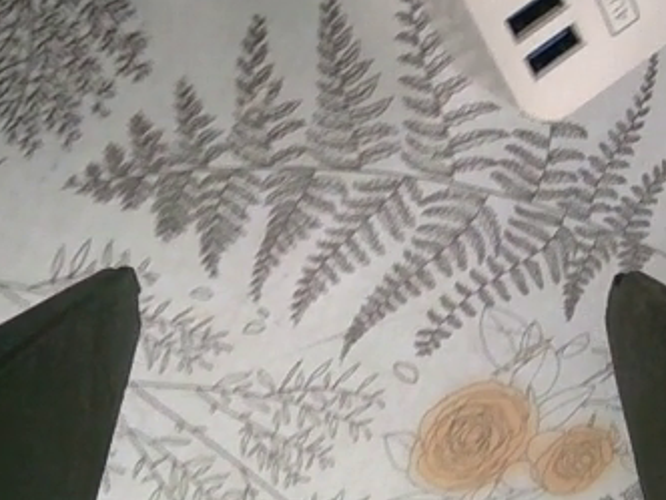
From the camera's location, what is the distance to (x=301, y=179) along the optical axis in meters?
0.201

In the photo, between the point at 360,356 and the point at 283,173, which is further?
the point at 360,356

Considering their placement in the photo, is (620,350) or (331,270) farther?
(331,270)

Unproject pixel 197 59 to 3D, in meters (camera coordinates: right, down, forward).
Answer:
(-0.028, -0.040, 0.181)

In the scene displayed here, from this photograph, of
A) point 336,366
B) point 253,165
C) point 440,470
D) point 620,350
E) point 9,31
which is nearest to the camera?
point 620,350

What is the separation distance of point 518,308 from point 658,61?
0.076m

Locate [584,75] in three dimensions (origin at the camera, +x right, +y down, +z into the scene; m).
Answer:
(0.052, -0.036, 0.174)

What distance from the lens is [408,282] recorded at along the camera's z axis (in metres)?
0.223

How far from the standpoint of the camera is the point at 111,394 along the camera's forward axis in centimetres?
14.3

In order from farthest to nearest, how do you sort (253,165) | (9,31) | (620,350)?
(253,165)
(9,31)
(620,350)

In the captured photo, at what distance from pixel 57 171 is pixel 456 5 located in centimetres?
9.0

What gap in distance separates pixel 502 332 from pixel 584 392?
4.1cm

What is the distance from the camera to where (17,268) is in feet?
0.630

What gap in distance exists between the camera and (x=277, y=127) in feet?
0.635

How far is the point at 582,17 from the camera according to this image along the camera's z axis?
0.551 ft

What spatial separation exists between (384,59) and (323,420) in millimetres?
99

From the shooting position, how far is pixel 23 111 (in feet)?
0.580

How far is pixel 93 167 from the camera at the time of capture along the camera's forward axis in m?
0.186

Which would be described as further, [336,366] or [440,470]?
[440,470]

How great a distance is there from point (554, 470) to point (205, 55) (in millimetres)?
172

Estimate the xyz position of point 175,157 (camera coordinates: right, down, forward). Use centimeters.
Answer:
(-3.4, -2.0, 19.0)

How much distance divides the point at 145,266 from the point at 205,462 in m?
0.060

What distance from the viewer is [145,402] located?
0.217m
